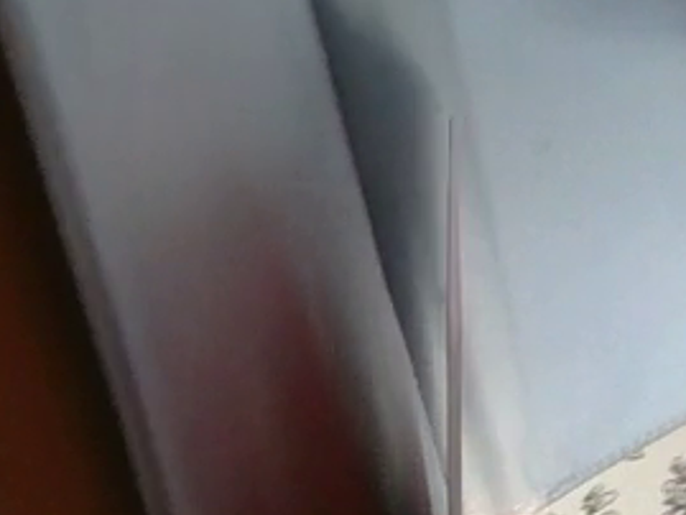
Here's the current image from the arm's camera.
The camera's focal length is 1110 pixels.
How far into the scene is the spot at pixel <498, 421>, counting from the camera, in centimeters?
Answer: ~13.3 centimeters
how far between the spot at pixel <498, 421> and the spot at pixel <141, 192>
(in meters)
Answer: ~0.069 meters
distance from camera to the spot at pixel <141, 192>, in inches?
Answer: ~3.0 inches
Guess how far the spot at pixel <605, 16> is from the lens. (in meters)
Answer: ~0.121 meters
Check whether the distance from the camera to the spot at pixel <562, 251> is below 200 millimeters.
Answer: yes
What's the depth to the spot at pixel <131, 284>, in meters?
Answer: ~0.075 meters
